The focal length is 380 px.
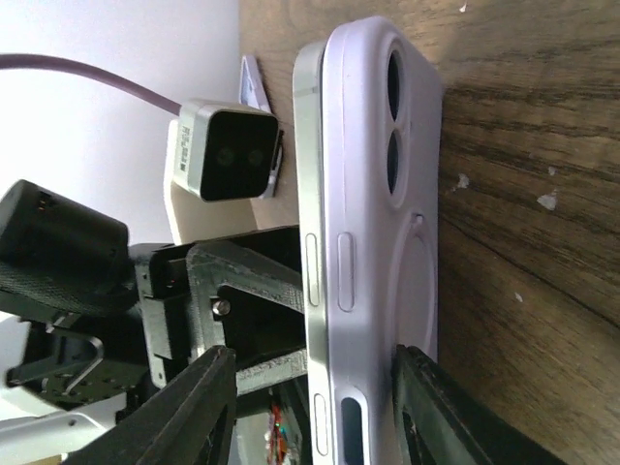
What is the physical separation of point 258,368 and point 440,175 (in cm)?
10.3

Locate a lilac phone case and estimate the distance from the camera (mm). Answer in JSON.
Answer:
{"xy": [374, 242], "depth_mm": 83}

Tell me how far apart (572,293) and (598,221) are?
20 mm

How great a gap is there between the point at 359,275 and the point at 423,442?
3.6 cm

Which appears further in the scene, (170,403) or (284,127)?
(284,127)

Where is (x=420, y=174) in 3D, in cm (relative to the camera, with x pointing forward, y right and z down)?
(11.5, 3.4, -1.8)

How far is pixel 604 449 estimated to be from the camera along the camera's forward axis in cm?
9.3

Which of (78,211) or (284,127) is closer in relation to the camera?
(78,211)

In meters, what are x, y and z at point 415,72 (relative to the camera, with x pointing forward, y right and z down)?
(0.101, 0.029, -0.043)

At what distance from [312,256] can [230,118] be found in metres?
0.097

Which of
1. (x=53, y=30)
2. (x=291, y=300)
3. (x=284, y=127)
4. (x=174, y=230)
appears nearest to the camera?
(x=291, y=300)

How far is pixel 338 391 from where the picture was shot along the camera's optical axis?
0.089 meters

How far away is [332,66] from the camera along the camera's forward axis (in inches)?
3.18

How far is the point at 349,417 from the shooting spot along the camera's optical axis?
90mm

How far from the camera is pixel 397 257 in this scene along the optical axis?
0.307 ft

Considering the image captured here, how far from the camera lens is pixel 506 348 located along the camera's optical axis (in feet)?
0.392

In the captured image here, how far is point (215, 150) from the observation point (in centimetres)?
16.3

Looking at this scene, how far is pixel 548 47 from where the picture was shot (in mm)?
98
